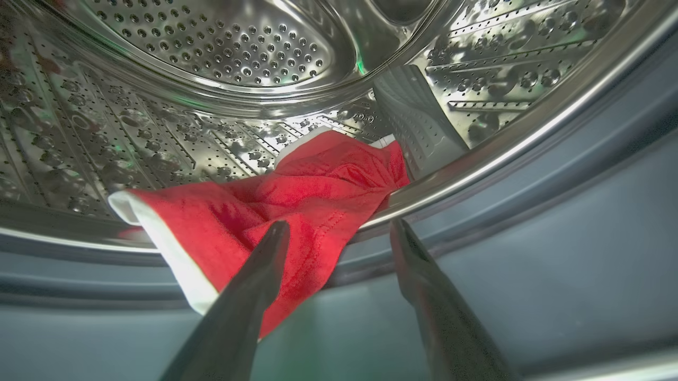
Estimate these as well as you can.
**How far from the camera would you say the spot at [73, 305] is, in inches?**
4.8 inches

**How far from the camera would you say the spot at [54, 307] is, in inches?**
4.6 inches

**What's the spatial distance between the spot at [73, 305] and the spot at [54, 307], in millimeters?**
8 millimeters

